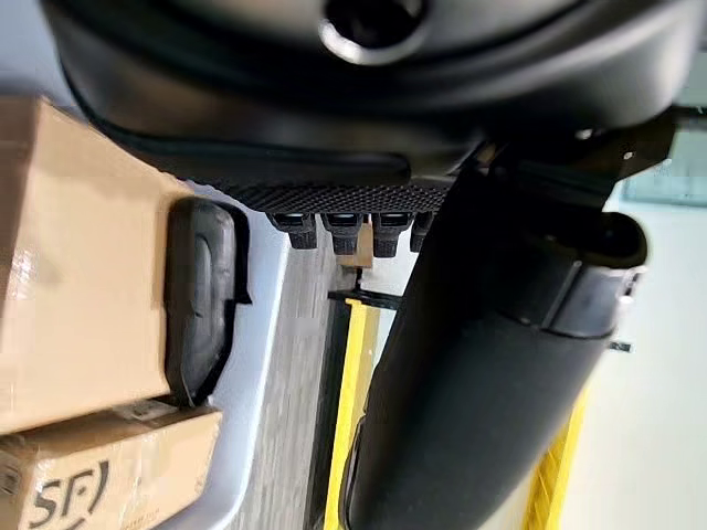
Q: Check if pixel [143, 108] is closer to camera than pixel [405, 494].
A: yes
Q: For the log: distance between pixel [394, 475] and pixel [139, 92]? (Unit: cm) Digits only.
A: 8
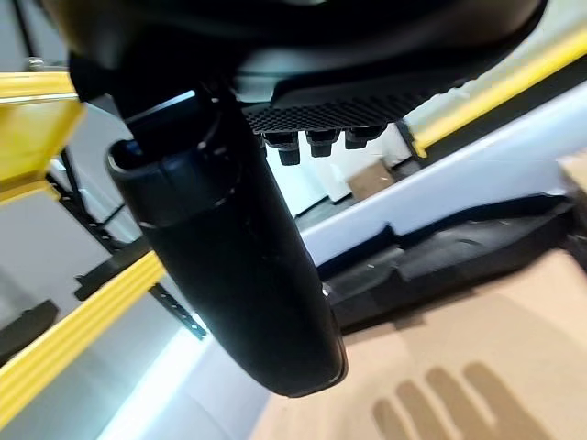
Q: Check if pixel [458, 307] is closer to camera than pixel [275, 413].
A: yes
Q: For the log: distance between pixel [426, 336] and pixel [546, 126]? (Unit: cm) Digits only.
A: 21
